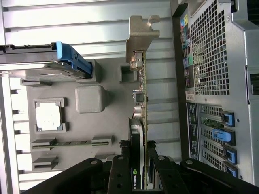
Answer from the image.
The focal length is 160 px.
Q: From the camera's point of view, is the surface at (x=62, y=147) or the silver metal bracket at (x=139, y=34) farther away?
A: The surface at (x=62, y=147).
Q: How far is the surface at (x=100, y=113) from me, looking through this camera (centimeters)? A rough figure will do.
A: ~31 centimeters.
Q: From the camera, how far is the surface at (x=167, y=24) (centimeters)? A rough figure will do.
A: ~31 centimeters.
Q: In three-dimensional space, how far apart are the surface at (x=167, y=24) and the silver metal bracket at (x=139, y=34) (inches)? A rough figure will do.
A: ~9 inches.
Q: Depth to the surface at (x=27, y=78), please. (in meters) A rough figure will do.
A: ~0.23 meters.
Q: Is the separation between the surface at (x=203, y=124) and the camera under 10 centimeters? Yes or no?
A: No.
